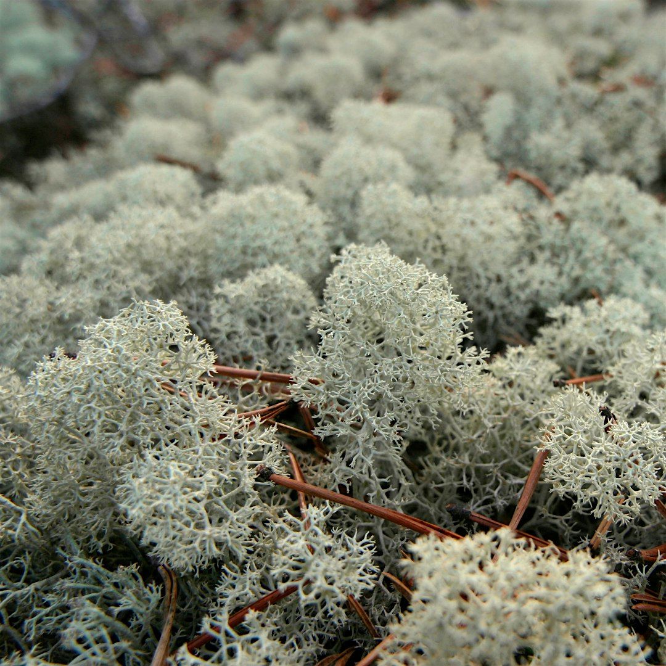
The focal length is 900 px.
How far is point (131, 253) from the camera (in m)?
0.17
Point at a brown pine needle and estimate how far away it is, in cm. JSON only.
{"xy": [357, 505], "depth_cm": 14.2}
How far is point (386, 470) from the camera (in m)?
0.15
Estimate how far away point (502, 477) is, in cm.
15.3
